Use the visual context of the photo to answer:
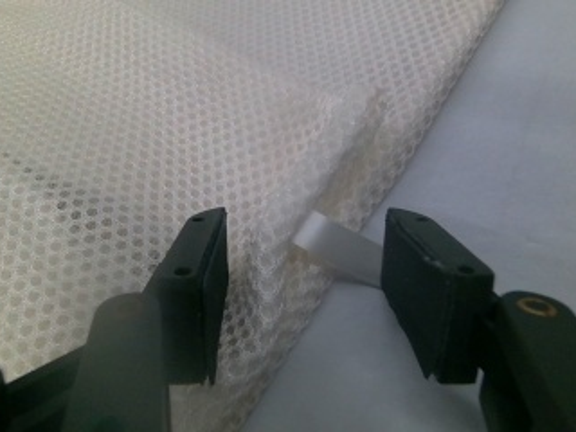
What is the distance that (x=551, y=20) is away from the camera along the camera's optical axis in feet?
0.460

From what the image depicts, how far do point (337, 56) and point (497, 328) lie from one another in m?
0.130

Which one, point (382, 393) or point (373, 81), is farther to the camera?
point (373, 81)

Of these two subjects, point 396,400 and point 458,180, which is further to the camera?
point 458,180

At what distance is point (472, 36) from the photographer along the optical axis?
142 millimetres

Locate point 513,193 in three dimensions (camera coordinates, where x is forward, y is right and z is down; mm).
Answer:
(117, 66, -7)

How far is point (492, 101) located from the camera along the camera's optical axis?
132 mm

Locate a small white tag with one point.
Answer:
(335, 247)

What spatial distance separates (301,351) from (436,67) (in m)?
0.102

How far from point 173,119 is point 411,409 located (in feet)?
0.485

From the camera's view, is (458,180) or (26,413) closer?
(26,413)

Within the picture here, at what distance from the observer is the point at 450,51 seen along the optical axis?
0.462 feet

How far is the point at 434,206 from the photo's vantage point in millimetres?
120

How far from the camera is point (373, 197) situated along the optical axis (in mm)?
107

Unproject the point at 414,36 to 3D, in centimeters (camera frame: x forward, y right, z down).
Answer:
(14.8, 4.7, -6.7)

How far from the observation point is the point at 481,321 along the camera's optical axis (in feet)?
0.226

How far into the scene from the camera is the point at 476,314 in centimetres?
6.9

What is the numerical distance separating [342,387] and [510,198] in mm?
73
